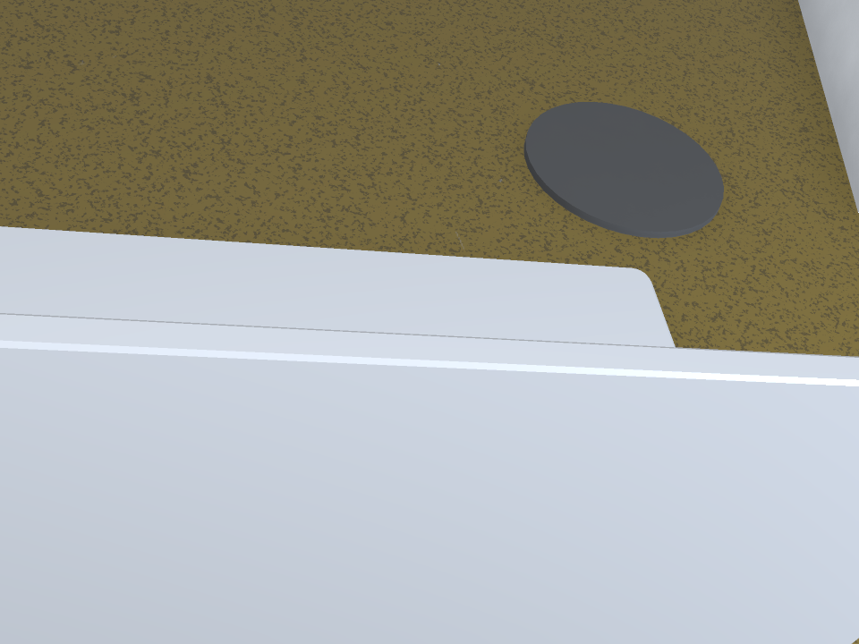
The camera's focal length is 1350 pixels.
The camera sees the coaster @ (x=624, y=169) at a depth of 0.674 metres.
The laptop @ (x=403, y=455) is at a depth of 0.304 metres.
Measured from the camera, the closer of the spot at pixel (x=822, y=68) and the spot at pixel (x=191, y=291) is the spot at pixel (x=191, y=291).
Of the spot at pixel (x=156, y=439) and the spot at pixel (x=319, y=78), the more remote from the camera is the spot at pixel (x=319, y=78).
